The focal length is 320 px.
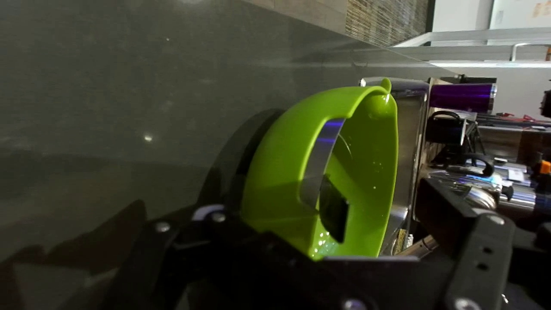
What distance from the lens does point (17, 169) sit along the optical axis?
0.136m

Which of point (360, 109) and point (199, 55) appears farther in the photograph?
point (360, 109)

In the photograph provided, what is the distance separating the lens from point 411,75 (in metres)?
0.695

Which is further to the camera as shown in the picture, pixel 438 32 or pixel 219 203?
pixel 438 32

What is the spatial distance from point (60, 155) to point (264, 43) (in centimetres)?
16.9

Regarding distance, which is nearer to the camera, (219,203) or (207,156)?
(207,156)

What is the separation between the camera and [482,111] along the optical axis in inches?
35.11

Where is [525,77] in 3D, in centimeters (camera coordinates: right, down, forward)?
(146.0, -45.5, 185.2)

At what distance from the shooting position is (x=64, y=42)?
14.3cm

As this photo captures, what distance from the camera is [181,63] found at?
195mm

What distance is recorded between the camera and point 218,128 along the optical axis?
23.1 cm

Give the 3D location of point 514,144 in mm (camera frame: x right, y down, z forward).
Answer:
(1082, -46, 1436)

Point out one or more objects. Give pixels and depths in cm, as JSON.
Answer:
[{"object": "streaked floor", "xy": [383, 19], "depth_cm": 321.9}]

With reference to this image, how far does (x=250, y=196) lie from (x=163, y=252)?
117 mm

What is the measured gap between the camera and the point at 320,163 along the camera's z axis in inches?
7.38

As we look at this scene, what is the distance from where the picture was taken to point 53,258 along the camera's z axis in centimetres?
15.5

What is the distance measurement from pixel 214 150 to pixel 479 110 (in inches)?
36.01

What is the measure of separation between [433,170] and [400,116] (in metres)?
0.229
